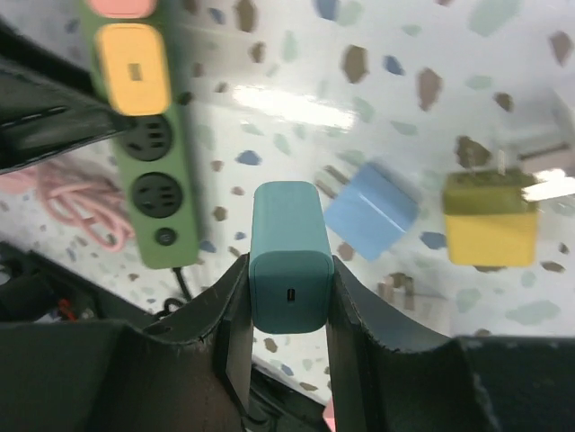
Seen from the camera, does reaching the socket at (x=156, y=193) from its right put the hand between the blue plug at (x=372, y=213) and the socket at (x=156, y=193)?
yes
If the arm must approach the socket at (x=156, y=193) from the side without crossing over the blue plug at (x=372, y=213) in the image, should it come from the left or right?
left
